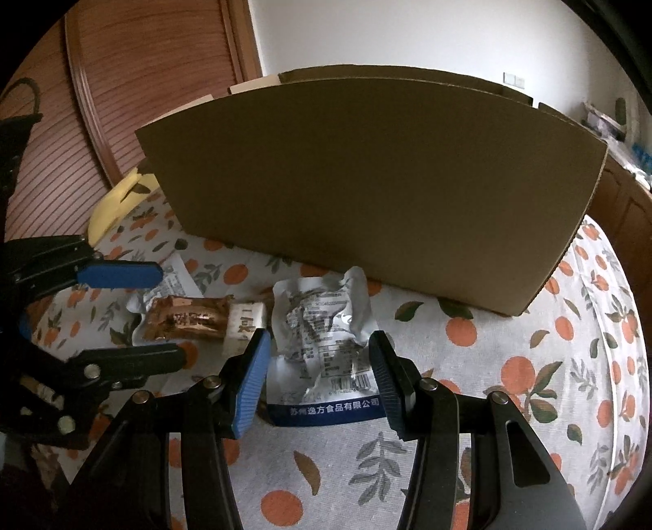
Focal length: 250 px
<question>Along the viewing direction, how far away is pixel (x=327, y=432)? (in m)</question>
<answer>About 0.104 m</answer>
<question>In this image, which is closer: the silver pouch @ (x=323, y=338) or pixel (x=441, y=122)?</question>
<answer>Pixel (x=441, y=122)</answer>
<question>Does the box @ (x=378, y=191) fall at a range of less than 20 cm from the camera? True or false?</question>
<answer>True</answer>
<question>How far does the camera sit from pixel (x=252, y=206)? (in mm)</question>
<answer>About 158 mm</answer>
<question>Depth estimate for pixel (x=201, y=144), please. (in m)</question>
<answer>About 0.130 m</answer>
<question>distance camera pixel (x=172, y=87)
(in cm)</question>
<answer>About 58.2 cm</answer>
